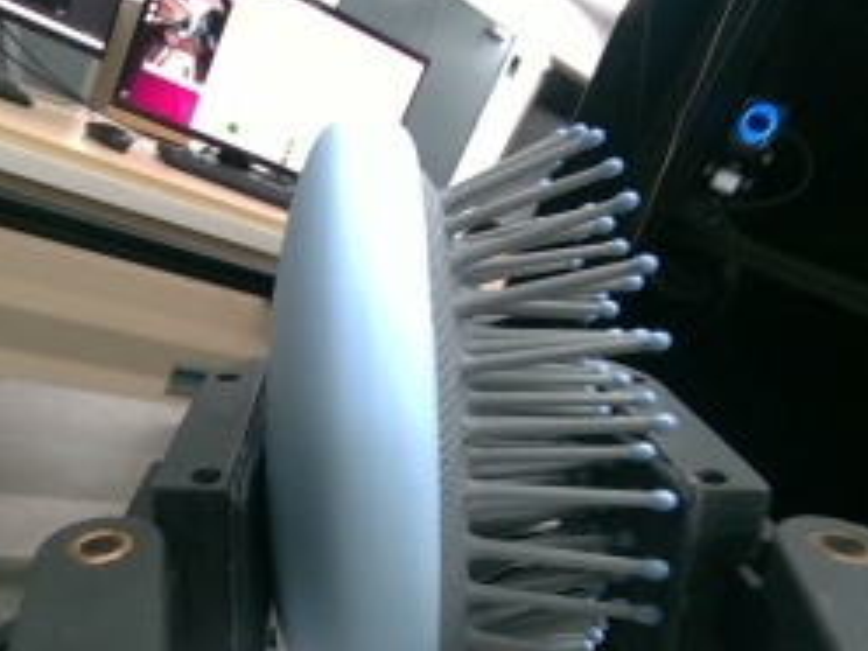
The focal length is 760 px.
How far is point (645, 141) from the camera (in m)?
1.32
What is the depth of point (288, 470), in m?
0.08
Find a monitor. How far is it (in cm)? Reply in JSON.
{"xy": [257, 68], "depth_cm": 158.0}
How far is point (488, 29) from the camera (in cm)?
490.3
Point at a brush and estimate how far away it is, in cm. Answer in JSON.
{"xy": [463, 421], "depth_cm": 8.6}
